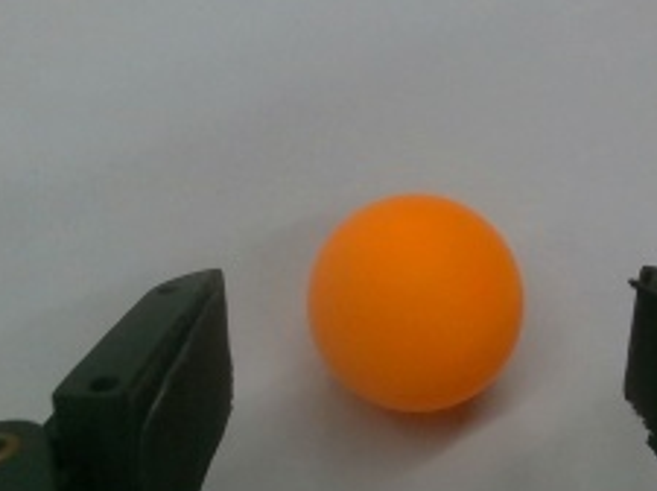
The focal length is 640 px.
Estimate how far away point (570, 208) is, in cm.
15.7
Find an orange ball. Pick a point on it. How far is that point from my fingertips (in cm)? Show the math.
Where the fingertips would meet: at (422, 314), depth ≈ 11.4 cm
Orange ball: at (416, 302), depth ≈ 10.5 cm
Ahead = object depth − fingertip depth = 10.5 − 11.4 = -0.9 cm
Right of the fingertips ≈ -0.2 cm
Down from the fingertips ≈ -0.2 cm
Straight-line distance = √(ahead² + right² + down²) = √((-0.9)² + (-0.2)² + (-0.2)²) = 0.9 cm
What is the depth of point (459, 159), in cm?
16.2
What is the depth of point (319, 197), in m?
0.15
